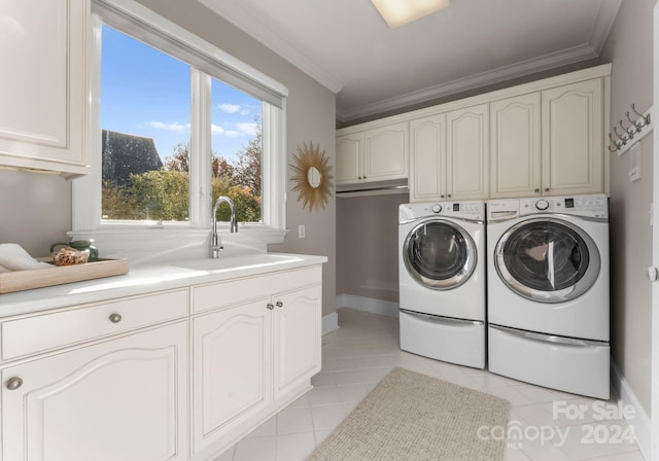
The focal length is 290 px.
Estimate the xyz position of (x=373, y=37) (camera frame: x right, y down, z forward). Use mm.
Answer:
(348, -1537, 2318)

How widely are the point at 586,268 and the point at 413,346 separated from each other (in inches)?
52.4

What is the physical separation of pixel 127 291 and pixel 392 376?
1811 millimetres

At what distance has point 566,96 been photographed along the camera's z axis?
214cm

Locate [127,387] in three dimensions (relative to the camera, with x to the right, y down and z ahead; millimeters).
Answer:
(-690, 536, 993)

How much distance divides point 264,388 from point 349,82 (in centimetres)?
286

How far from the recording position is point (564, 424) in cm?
160

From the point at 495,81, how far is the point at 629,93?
4.61 feet

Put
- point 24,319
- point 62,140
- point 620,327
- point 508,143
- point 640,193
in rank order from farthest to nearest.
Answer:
point 508,143 > point 620,327 > point 640,193 > point 62,140 > point 24,319

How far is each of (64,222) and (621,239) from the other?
3.04 meters

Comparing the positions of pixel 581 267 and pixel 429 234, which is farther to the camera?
pixel 429 234

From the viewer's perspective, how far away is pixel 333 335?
2865 mm

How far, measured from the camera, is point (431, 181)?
270cm

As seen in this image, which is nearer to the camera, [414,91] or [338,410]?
[338,410]

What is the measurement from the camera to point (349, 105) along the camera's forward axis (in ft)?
11.8

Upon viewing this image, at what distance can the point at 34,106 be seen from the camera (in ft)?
3.30

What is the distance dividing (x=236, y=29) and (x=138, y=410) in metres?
2.33

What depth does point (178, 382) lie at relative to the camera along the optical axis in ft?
3.75

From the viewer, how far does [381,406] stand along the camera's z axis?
1.75 meters

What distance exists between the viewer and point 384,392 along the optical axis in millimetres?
1899

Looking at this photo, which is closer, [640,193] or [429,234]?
[640,193]

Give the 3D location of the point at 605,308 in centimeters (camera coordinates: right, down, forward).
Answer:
(168, 47, 177)

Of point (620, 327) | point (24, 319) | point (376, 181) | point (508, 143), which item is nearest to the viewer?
point (24, 319)
